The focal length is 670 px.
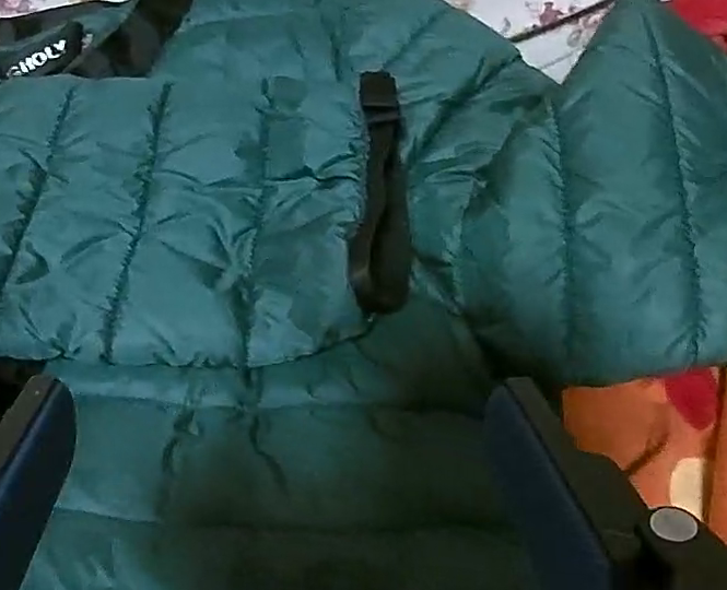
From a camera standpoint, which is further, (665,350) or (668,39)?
(668,39)

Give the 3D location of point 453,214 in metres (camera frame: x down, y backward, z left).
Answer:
(-0.030, -0.256, -0.035)

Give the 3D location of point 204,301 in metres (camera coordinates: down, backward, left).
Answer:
(0.003, -0.246, 0.058)

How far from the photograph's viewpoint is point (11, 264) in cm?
24.1

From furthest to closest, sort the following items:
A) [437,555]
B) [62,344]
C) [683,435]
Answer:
[683,435] > [62,344] > [437,555]

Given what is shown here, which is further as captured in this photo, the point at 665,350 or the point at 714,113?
the point at 714,113

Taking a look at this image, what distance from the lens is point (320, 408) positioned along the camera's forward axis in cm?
23.3

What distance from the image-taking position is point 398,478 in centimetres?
21.4

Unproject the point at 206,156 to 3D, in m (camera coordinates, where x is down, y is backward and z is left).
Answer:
(-0.058, -0.276, 0.066)

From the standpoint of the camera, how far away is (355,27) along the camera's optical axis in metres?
0.31

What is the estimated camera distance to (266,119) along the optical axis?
28.4cm

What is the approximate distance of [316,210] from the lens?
256 millimetres

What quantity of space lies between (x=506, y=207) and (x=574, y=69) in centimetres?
7.3

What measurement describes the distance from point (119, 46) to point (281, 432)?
21.9 cm

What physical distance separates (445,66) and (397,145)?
60 mm

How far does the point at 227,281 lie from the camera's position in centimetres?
25.3

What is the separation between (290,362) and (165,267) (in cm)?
6.1

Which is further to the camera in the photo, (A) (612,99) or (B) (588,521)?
(A) (612,99)

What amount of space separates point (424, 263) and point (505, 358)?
0.05 meters

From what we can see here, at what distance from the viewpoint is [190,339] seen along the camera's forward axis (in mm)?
239

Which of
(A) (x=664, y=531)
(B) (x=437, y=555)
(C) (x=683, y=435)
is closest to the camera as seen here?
(A) (x=664, y=531)

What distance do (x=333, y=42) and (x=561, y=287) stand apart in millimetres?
169

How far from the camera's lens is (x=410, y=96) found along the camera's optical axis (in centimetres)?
29.3
